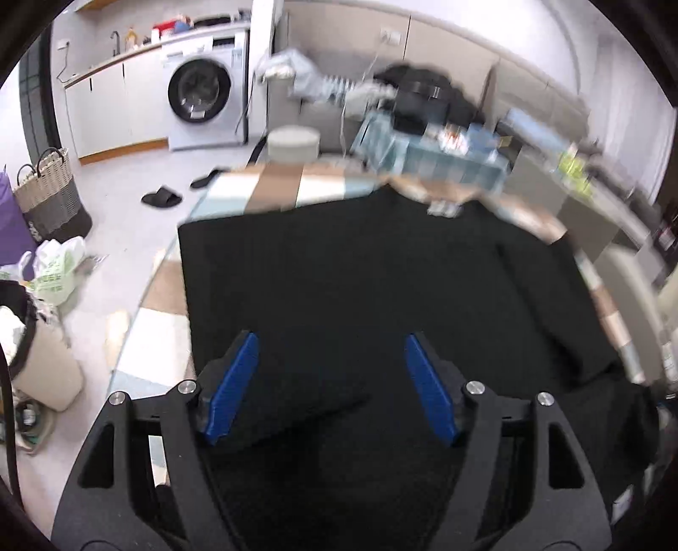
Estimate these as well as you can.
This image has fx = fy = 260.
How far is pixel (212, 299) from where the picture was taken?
Roughly 8.9 inches.
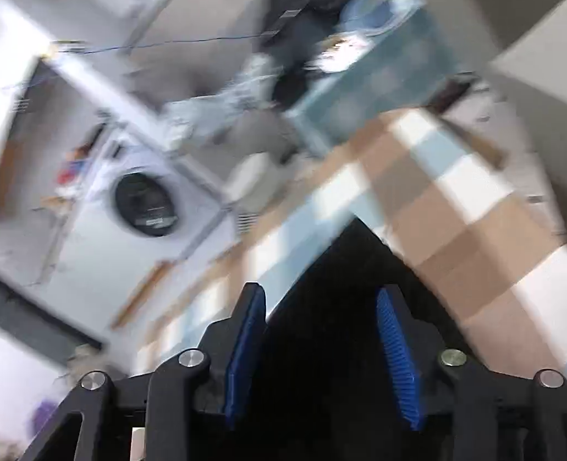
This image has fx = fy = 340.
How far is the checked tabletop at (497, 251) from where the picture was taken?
Roughly 7.5 inches.
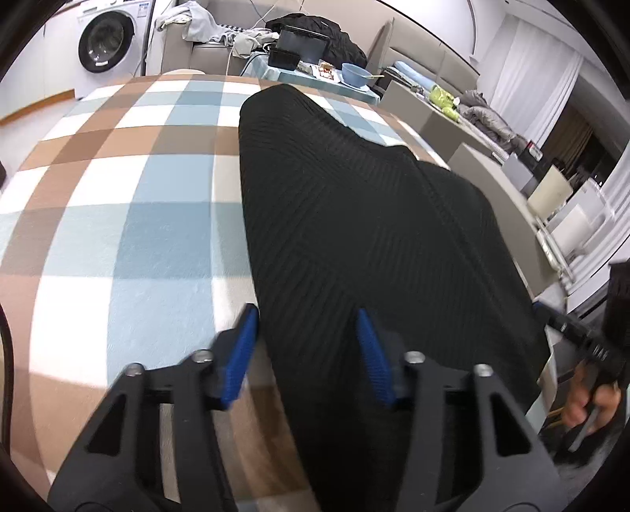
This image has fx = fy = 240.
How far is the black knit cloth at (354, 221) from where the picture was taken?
Roughly 6.8 inches.
